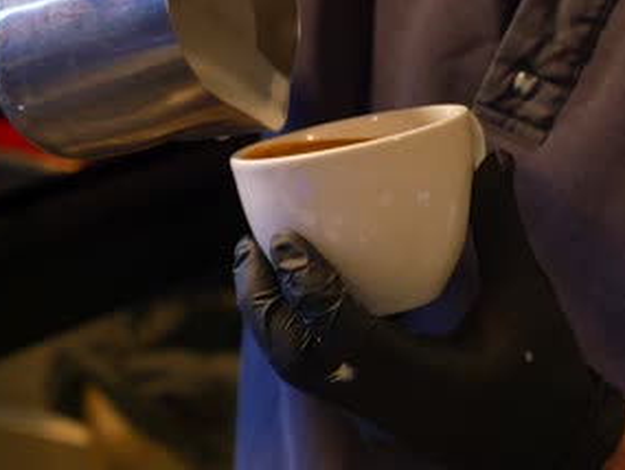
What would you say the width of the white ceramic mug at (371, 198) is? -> That'd be about 8.4 centimeters.
